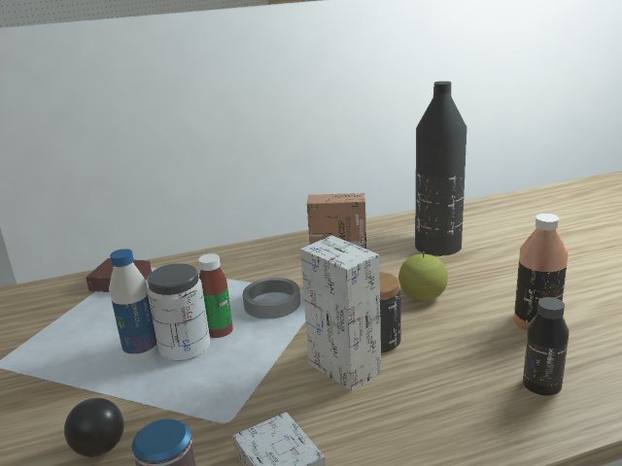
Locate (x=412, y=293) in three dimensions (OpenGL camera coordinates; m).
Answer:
(0.161, -0.096, -0.981)

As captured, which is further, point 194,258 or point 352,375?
point 194,258

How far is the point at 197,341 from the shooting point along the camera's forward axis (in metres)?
0.89

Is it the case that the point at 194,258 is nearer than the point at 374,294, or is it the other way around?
the point at 374,294

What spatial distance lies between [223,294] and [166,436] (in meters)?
0.37

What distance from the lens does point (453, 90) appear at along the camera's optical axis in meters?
1.50

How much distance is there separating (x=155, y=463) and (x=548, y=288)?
589 mm

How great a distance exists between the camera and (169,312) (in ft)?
2.79

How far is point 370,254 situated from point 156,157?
728 millimetres

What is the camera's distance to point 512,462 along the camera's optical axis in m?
0.68

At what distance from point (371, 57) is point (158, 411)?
93.7cm

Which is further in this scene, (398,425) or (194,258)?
(194,258)

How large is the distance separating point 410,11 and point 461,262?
62.0 centimetres

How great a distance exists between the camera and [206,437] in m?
0.75

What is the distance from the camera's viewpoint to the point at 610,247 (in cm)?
114.0

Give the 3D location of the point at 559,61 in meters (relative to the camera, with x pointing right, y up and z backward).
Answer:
(0.629, 0.435, -1.566)

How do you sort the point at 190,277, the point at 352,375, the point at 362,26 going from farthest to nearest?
1. the point at 362,26
2. the point at 190,277
3. the point at 352,375

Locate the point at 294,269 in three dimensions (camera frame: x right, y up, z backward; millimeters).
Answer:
(-29, -67, -1134)

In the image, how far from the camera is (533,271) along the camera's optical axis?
87.0 cm

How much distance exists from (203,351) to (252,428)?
20.9 cm

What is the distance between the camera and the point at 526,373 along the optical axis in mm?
789

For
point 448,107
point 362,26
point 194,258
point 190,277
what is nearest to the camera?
point 190,277

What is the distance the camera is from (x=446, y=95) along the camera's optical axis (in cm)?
105.4
